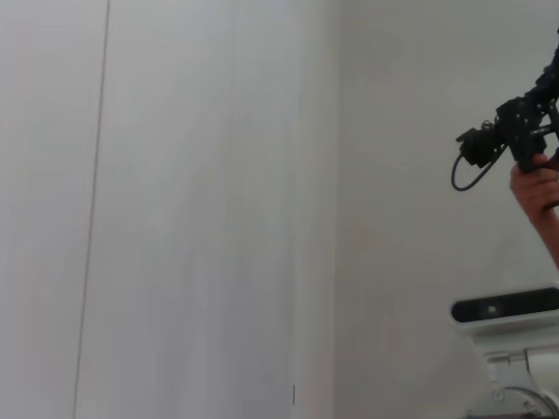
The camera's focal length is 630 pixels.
Between pixel (x=81, y=306) and pixel (x=357, y=413), how much farther out is the latter? I need it in centimetres. Round it. Leave out the unit. Answer: 89
Please tell me the depth of pixel (x=290, y=361) as seen from the camera. I need it in centimetres. Round it. Leave out the unit. Answer: 126
What is the depth value of pixel (x=203, y=118)? I need it in centimetres. Round it. Leave out the unit. Answer: 92
What's nearer the camera in this picture, pixel (x=350, y=345) or pixel (x=276, y=174)? Answer: pixel (x=276, y=174)
How far is pixel (x=290, y=361) from pixel (x=350, y=345)? I need it in centimetres. Round it. Leave out the unit. Answer: 36
What is the depth value of pixel (x=319, y=82)? I need it in centimetres. Round it. Leave out the unit. Answer: 155
Report the point-to-point distance between pixel (x=81, y=306) and pixel (x=319, y=82). I need it in centimetres. Round it. Leave out the unit. Answer: 104
